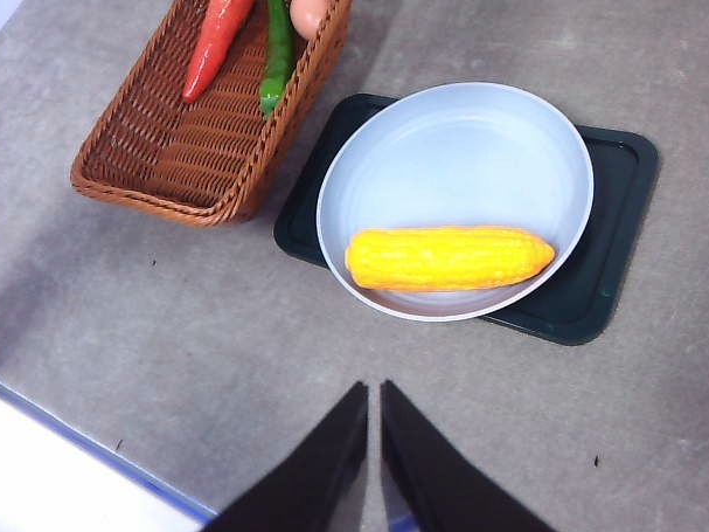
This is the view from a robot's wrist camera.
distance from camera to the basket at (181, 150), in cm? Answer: 52.1
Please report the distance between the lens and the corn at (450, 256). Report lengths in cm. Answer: 33.9
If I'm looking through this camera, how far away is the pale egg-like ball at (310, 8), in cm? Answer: 47.7
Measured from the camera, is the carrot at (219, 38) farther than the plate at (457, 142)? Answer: Yes
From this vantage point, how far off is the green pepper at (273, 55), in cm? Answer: 48.6
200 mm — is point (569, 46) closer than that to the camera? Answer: No
